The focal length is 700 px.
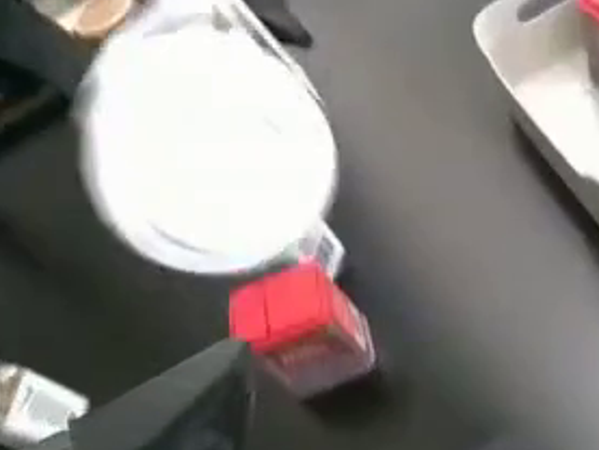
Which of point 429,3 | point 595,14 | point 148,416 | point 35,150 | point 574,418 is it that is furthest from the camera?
point 35,150

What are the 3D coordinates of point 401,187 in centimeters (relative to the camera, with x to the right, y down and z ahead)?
(8.4, -3.0, 57.1)

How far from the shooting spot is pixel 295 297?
1.458ft

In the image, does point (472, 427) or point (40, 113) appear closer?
point (472, 427)

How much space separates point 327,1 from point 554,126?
31.6 cm

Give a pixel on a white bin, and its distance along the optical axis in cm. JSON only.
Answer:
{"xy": [578, 122], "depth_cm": 52.5}

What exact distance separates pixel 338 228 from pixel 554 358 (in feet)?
0.68

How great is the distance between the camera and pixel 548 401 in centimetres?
42.5

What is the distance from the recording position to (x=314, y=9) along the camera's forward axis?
0.75 m

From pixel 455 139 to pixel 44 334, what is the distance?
1.297ft

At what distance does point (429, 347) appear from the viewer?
48.1 cm

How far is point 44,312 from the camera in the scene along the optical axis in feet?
2.20

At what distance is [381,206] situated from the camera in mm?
568

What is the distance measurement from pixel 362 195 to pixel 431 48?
0.17m

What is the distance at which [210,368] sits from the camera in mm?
98

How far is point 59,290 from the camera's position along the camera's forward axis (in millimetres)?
677

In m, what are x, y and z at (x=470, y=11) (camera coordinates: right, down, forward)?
(0.160, -0.198, 0.649)

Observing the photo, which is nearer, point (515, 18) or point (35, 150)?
point (515, 18)
